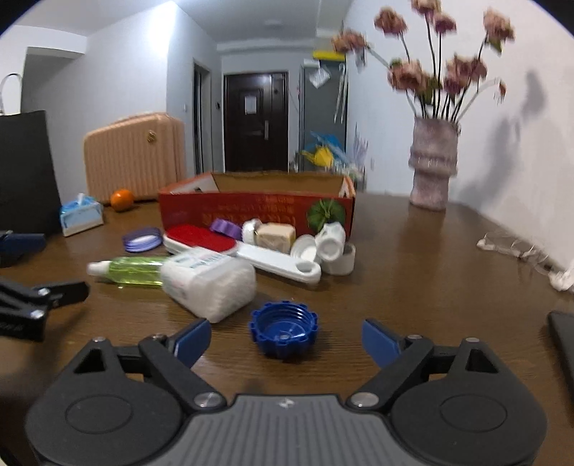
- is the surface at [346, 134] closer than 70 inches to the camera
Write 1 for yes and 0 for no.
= 0
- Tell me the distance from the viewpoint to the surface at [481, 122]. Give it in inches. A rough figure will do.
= 22
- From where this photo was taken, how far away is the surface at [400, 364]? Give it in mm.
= 77
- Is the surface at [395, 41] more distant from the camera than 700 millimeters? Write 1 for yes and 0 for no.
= 1
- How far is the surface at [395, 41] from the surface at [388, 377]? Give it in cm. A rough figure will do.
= 177
